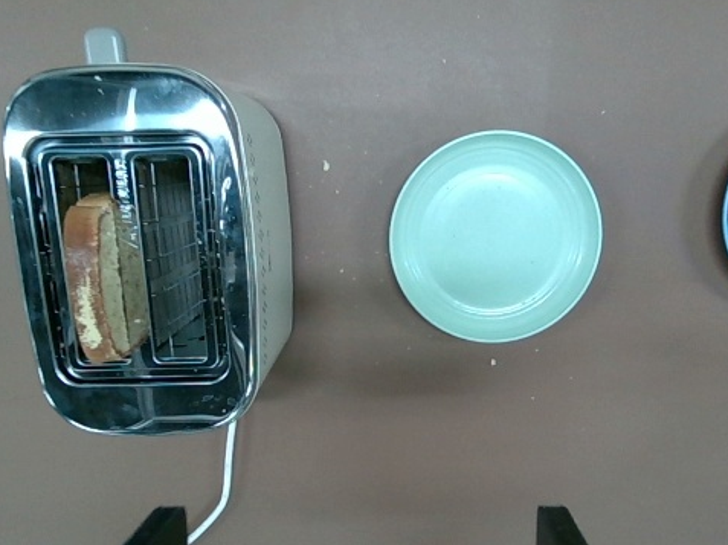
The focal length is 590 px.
Judged by actual dimensions rather than image size, the smaller of the mint-green plate located at x=496, y=234 and the bread slice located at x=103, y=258 is the bread slice.
the bread slice is the destination; in depth from the camera, the mint-green plate located at x=496, y=234 goes closer
If the bread slice were picked up and set down at the mint-green plate located at x=496, y=234, it would have traveled across the image to the right.
